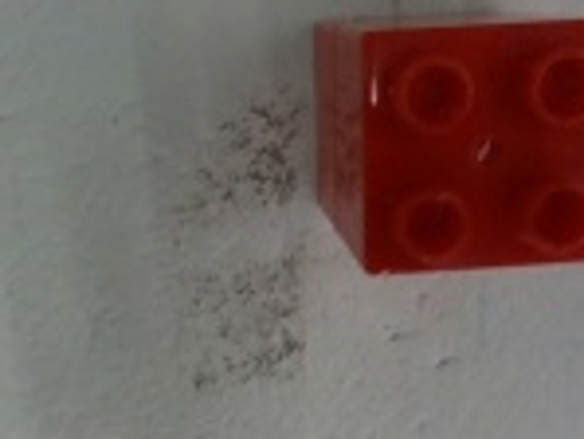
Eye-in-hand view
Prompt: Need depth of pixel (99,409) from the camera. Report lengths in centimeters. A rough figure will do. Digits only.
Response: 16

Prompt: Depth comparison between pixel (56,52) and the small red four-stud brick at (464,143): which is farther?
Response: pixel (56,52)

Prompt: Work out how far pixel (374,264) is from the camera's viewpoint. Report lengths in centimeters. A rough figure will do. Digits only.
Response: 11

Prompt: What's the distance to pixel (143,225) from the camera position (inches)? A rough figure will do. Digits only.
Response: 6

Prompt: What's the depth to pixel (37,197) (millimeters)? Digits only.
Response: 144

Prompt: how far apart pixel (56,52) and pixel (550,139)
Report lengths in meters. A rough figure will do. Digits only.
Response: 0.08

